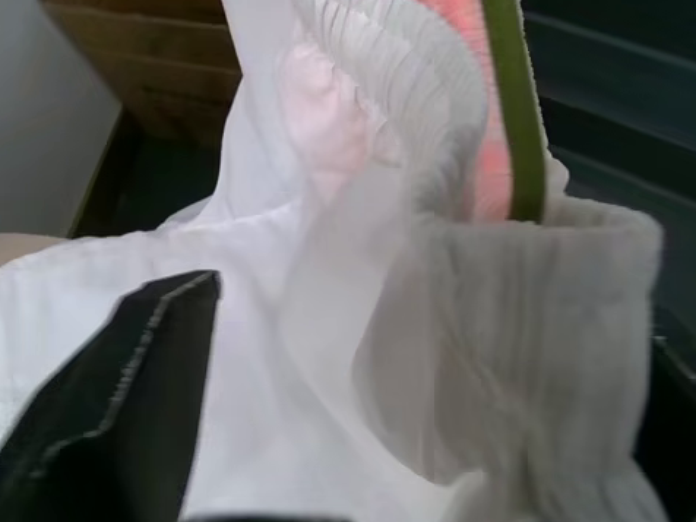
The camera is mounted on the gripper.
Figure out the depth difference between the point at (275, 189) and the closer point at (372, 47)
Measure in metres.
about 0.179 m
Figure out the depth difference between the point at (451, 63) and the closer point at (120, 424)
Measure in metres.
about 0.024 m
Figure out the depth difference between the point at (268, 183) and the closer point at (51, 405)
Measure in metres.
about 0.220 m
Checking: how far is the point at (695, 345) from my camera right now? Measure in metres.
about 0.070 m
